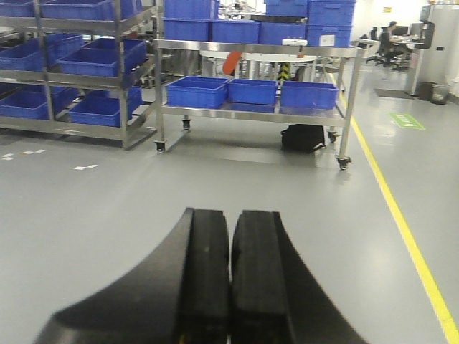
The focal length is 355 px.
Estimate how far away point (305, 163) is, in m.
2.696
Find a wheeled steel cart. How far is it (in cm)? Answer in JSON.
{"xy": [251, 48], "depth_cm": 243.8}
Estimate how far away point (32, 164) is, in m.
2.549
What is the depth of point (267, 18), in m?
2.581
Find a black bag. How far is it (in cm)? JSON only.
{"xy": [301, 138], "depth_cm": 290.2}
